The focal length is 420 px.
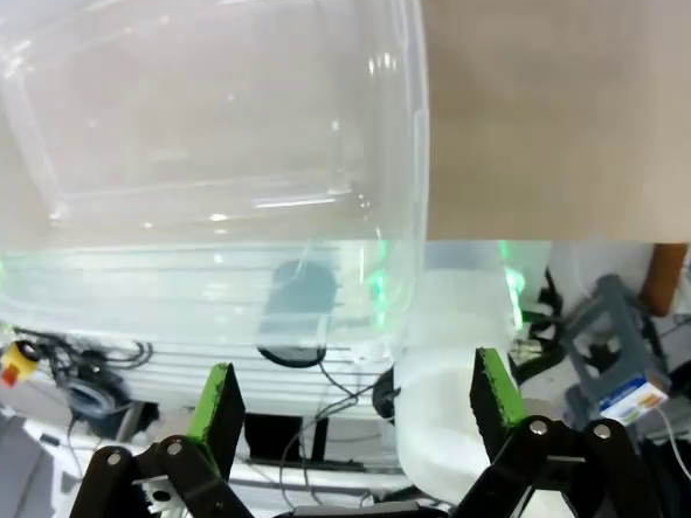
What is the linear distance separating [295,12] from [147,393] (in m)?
0.752

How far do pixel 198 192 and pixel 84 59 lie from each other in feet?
0.421

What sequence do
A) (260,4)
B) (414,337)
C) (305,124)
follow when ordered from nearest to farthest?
(260,4) → (305,124) → (414,337)

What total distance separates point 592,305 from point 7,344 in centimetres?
179.7

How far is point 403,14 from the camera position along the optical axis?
204 millimetres

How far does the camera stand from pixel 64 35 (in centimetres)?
21.4

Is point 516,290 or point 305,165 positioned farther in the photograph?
point 516,290

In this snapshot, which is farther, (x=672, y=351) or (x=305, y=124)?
(x=672, y=351)

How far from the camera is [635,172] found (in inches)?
9.48

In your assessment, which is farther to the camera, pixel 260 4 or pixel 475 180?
pixel 475 180

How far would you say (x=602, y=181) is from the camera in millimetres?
249

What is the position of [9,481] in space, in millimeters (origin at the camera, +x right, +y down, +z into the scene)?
(-2476, 1619, 2084)

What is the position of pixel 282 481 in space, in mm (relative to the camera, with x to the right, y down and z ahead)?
(-114, 399, 687)

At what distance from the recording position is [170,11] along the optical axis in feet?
0.682

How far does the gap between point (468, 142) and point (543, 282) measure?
284mm

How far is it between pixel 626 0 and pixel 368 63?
16.4 cm

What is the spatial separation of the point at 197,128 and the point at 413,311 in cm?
24.5

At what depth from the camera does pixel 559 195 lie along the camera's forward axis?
10.28 inches

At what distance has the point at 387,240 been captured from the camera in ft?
0.969

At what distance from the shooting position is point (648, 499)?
0.208ft

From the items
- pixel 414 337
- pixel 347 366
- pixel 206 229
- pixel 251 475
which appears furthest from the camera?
pixel 251 475

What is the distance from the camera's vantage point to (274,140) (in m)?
0.258

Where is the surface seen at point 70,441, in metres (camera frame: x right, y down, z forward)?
(-0.606, 0.399, 0.735)
